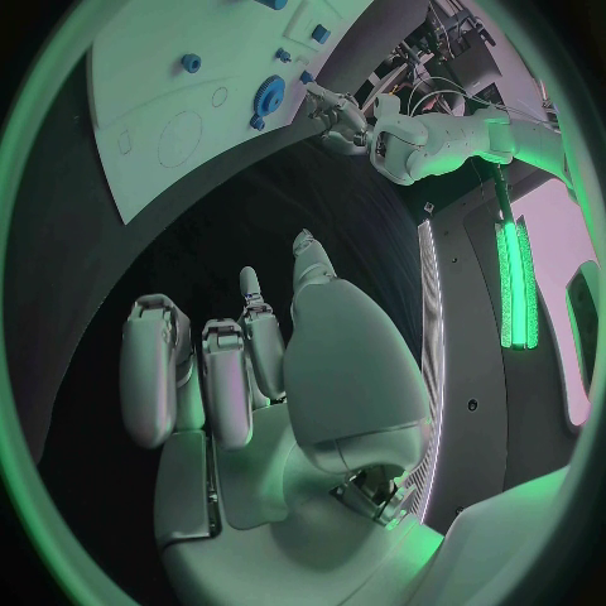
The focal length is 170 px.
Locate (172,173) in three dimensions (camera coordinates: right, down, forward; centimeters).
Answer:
(-16.7, -13.8, 16.5)

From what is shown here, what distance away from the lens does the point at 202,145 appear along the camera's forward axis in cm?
17.8

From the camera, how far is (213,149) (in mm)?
206

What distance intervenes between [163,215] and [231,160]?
16.2cm

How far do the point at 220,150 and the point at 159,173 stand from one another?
0.371 feet

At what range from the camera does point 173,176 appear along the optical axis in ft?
0.561

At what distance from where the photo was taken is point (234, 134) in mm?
216

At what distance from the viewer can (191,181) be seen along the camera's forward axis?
0.727 ft

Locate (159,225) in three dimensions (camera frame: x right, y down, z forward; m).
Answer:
(-0.226, -0.102, 0.214)

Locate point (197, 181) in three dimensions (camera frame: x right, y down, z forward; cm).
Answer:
(-17.3, -16.8, 23.6)

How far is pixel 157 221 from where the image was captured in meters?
0.203

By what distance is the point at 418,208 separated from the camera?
8.331 ft

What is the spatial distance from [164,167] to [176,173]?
0.028 metres

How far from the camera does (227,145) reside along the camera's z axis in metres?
0.226

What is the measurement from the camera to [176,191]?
204 mm
